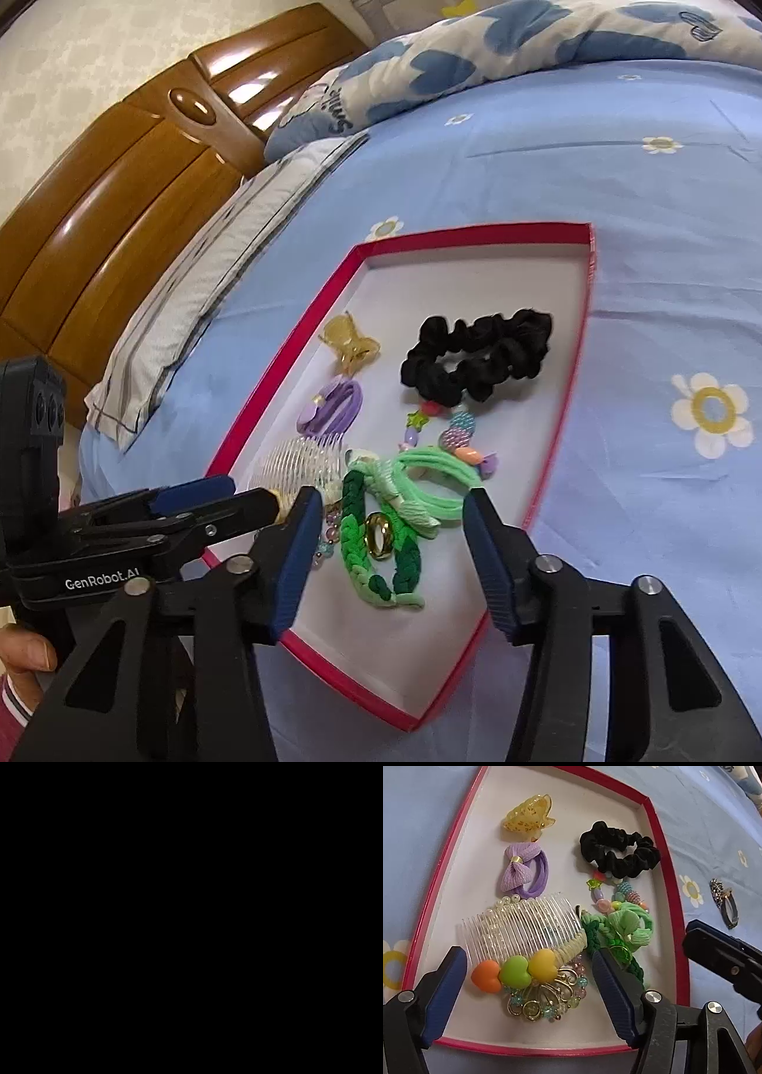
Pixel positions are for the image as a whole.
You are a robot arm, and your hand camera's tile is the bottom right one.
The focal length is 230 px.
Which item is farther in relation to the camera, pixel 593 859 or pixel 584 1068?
pixel 593 859

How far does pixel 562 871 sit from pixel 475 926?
92 mm

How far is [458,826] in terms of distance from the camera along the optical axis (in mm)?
140

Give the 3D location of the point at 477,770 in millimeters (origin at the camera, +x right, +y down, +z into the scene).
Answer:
(-97, -160, 193)

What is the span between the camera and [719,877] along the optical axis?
1.137ft

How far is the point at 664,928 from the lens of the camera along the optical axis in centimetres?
22.6

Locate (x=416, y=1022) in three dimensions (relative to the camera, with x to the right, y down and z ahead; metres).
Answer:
(-0.052, 0.039, 0.062)

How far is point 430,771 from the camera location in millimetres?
168

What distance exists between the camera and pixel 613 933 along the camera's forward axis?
0.18 metres

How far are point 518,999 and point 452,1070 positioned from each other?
6.8 centimetres

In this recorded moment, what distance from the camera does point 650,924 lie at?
20.7 cm

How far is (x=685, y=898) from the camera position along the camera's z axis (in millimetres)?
271

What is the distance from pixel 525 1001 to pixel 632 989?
0.08m

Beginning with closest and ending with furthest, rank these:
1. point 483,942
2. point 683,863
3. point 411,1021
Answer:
point 411,1021, point 483,942, point 683,863

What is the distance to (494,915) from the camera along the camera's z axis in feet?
0.48

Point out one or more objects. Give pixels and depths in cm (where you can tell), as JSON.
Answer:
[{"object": "purple bow tie", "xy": [523, 874]}, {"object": "black scrunchie", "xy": [619, 851]}, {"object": "gold brooch", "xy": [544, 999], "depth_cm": 14.6}, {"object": "red-rimmed white tray", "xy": [451, 855]}, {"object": "dark rhinestone hair tie", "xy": [724, 902]}, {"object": "bead bracelet", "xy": [614, 894]}]

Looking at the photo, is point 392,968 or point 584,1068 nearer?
point 392,968

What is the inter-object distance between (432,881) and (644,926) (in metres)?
0.17
